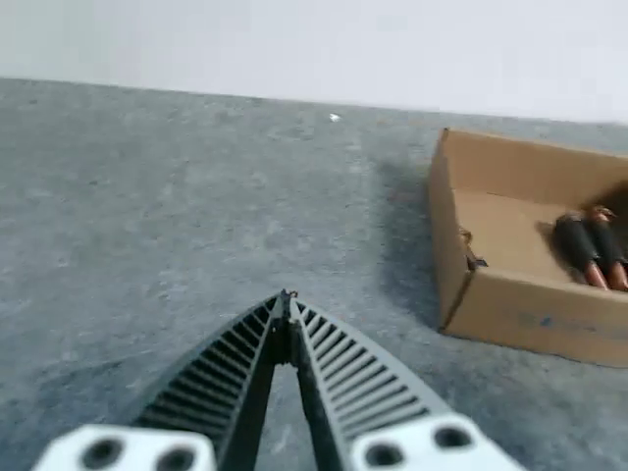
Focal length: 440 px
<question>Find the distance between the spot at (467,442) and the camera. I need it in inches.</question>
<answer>About 2.9 in.</answer>
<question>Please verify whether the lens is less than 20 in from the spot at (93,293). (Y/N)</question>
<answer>Y.</answer>
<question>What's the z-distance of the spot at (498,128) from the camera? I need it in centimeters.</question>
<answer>About 44.7 cm.</answer>
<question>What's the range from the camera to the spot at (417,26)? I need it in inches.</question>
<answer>About 16.2 in.</answer>
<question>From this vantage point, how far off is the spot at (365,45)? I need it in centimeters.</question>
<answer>About 42.1 cm.</answer>
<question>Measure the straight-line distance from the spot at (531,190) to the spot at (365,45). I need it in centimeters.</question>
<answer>About 20.3 cm.</answer>
